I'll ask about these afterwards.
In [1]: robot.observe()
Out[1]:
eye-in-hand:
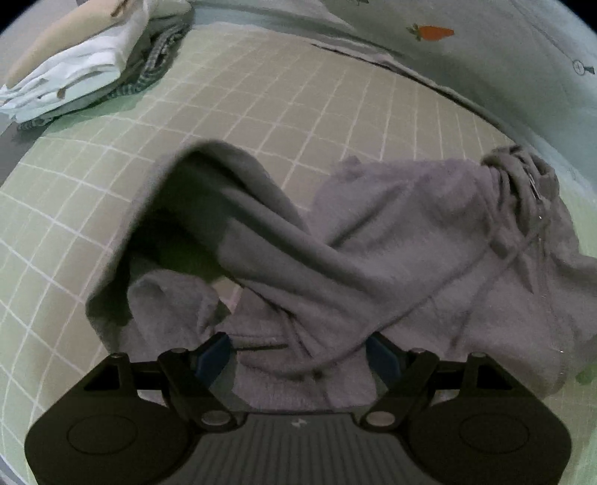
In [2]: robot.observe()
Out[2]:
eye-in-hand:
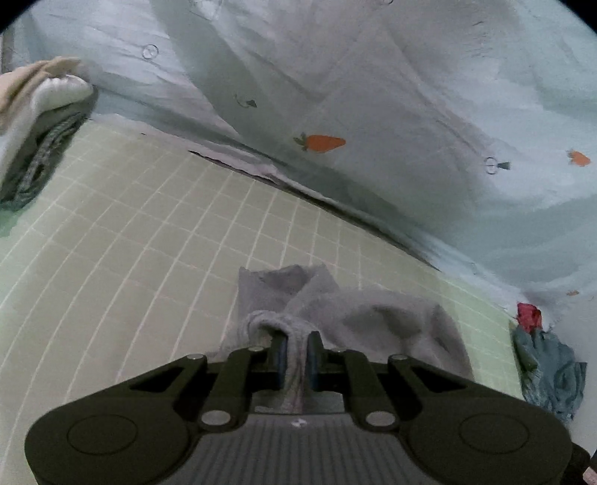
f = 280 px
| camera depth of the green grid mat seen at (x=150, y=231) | 28.4 cm |
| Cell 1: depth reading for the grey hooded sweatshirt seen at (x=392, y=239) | 16.9 cm |
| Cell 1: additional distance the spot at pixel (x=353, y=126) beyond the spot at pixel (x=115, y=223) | 8.5 cm |
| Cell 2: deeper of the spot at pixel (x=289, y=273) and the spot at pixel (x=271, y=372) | the spot at pixel (x=289, y=273) |
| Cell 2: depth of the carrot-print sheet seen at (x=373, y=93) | 29.6 cm |
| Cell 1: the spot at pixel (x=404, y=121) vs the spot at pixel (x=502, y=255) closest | the spot at pixel (x=502, y=255) |
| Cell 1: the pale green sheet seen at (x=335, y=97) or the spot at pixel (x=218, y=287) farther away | the pale green sheet seen at (x=335, y=97) |
